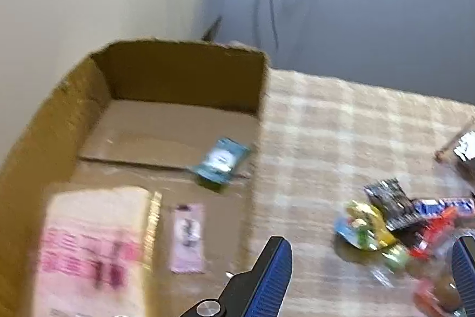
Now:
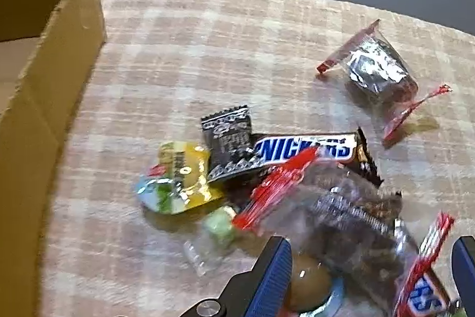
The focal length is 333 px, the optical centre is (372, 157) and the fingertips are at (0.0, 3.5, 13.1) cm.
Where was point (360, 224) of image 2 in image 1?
out of view
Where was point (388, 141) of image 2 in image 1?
out of view
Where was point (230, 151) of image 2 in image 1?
[399, 209]
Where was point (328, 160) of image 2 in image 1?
[463, 215]
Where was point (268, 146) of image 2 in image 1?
[422, 206]
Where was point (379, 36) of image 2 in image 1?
out of view
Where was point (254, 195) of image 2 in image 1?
[424, 237]
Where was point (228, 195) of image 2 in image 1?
[399, 238]
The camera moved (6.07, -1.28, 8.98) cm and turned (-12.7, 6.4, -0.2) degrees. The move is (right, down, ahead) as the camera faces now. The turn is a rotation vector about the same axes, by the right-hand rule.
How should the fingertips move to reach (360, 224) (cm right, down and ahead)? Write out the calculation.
In image 1: out of view, so can't triangulate
Depth by eye ~ 13.2 cm
Right of the camera = (x - centre x) * depth / focal length = (360 - 372) * 13.2 / 333 = -0.5 cm
Down from the camera = (y - centre y) * depth / focal length = (224 - 157) * 13.2 / 333 = 2.7 cm
From the fingertips = (right, down, depth) - fingertips = (-0.5, 2.7, 13.2) - (0.0, 3.5, 13.1) = (-0.5, -0.8, 0.1) cm
Between the fingers? yes
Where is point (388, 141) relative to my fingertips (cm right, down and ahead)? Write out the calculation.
In image 1: out of view, so can't triangulate
Depth by eye ~ 20.8 cm
Right of the camera = (x - centre x) * depth / focal length = (388 - 372) * 20.8 / 333 = 1.0 cm
Down from the camera = (y - centre y) * depth / focal length = (141 - 157) * 20.8 / 333 = -1.0 cm
From the fingertips = (right, down, depth) - fingertips = (1.0, -1.0, 20.8) - (0.0, 3.5, 13.1) = (1.0, -4.5, 7.7) cm
Between the fingers? no
